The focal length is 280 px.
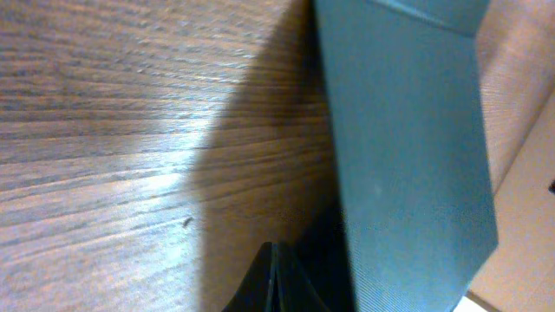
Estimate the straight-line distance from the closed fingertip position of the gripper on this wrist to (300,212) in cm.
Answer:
8.1

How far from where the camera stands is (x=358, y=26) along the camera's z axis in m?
0.128

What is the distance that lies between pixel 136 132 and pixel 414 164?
0.449 ft

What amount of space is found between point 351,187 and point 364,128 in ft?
0.091

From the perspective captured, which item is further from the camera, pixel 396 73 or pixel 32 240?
pixel 396 73

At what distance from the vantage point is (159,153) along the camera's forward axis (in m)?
0.101

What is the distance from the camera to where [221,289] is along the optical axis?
0.156 meters

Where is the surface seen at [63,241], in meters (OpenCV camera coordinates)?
(-0.070, 0.028, 0.091)

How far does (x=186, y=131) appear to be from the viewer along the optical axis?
0.341ft

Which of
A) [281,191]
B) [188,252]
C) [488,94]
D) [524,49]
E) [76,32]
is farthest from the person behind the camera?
[524,49]

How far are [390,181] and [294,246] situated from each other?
82 mm

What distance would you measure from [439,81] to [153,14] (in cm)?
17.6

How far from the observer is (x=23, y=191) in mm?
79

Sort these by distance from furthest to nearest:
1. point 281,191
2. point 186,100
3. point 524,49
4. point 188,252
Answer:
point 524,49 → point 281,191 → point 188,252 → point 186,100

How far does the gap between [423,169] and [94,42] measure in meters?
0.163

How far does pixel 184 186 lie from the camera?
0.113 m

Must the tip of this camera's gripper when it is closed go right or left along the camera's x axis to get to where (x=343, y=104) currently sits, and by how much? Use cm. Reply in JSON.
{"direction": "right", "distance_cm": 2.8}

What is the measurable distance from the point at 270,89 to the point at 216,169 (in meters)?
0.042

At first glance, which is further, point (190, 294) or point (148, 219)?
point (190, 294)

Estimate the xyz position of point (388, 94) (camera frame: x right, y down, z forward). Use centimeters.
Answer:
(5.5, -3.1, 14.1)

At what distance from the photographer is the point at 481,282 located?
83.2 cm

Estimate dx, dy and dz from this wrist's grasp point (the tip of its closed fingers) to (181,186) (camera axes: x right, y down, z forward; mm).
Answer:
(-38, -22, 17)

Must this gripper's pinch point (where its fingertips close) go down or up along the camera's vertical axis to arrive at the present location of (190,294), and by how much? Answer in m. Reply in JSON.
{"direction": "down", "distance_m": 0.035}

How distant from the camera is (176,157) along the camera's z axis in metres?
0.106

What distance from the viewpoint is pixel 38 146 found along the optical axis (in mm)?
77

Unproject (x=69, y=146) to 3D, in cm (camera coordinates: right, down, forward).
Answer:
(-6.1, -0.3, 8.2)

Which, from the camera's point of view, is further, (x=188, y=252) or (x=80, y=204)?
(x=188, y=252)
